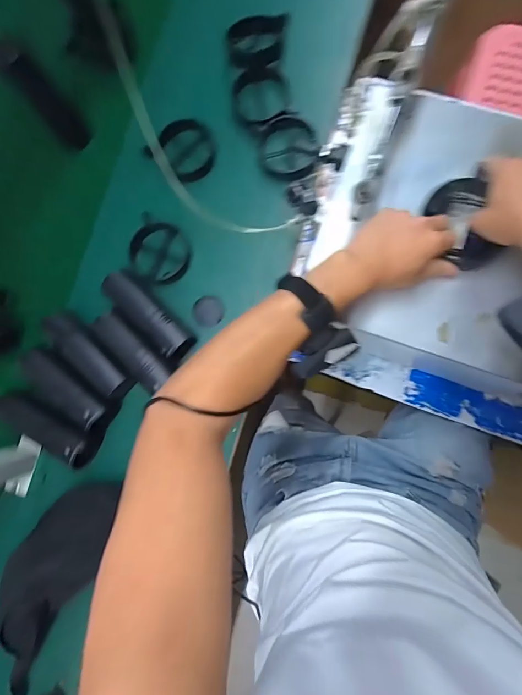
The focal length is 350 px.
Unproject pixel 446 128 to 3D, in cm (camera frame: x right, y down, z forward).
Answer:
(24.4, -28.8, 46.7)

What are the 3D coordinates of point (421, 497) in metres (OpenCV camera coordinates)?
(0.220, 0.207, 0.486)

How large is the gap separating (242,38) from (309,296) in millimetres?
566

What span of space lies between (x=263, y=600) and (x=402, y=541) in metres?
0.18

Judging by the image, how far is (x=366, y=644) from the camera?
0.829ft

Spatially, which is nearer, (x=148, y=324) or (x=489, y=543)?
(x=148, y=324)

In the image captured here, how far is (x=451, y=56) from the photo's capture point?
1.06 meters

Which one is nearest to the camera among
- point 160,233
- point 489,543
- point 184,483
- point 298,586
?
point 184,483

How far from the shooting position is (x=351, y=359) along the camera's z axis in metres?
0.56

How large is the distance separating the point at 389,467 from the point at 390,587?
0.728 feet

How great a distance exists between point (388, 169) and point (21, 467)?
0.70 meters

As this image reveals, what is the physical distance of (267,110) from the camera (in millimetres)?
602

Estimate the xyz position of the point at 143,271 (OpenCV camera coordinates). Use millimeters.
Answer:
(-196, -126, 592)

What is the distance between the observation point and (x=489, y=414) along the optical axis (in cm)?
53.3

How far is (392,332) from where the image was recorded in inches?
16.03

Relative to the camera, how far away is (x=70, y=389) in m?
0.54

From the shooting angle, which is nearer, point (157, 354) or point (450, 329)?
point (450, 329)

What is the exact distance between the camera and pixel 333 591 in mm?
326

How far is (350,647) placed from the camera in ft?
0.82

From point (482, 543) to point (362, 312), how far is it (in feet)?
3.46

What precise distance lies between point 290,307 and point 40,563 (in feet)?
1.67

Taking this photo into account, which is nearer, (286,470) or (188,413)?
(188,413)

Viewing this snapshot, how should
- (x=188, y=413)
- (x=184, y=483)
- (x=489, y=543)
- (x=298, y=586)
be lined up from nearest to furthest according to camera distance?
(x=184, y=483), (x=188, y=413), (x=298, y=586), (x=489, y=543)
